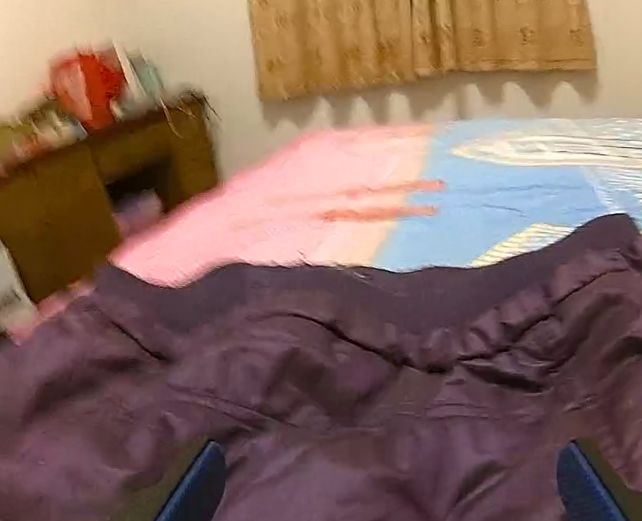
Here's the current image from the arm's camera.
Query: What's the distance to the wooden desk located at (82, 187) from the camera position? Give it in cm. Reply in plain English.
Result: From the lens, the wooden desk located at (82, 187) is about 143.3 cm away.
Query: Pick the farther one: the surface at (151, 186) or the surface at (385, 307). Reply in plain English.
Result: Of the surface at (151, 186) and the surface at (385, 307), the more distant from the viewpoint is the surface at (151, 186).
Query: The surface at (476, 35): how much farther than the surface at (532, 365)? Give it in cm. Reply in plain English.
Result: Subtracting the depth of the surface at (532, 365) from that of the surface at (476, 35) gives 141.0 cm.
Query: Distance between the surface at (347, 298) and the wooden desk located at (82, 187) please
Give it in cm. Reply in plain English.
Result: The surface at (347, 298) and the wooden desk located at (82, 187) sit about 147.9 cm from each other.
